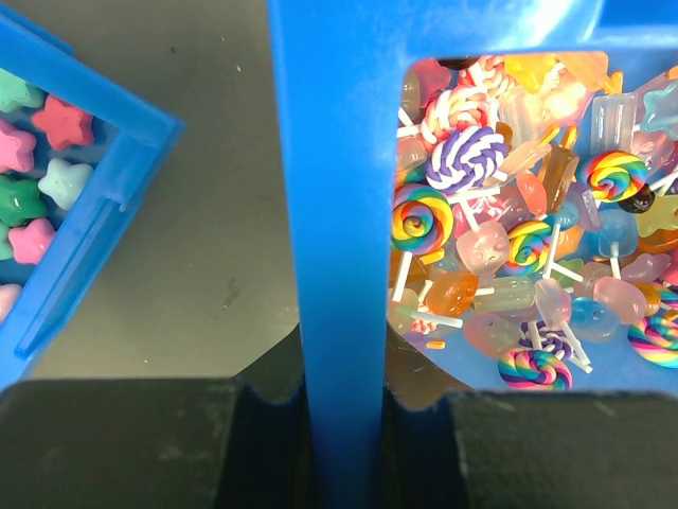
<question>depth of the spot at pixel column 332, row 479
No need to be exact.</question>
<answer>0.07m.</answer>
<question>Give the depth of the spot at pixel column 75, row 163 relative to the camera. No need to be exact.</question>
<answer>0.19m.</answer>
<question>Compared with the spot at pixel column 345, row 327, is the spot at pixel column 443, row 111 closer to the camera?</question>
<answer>Nope.</answer>
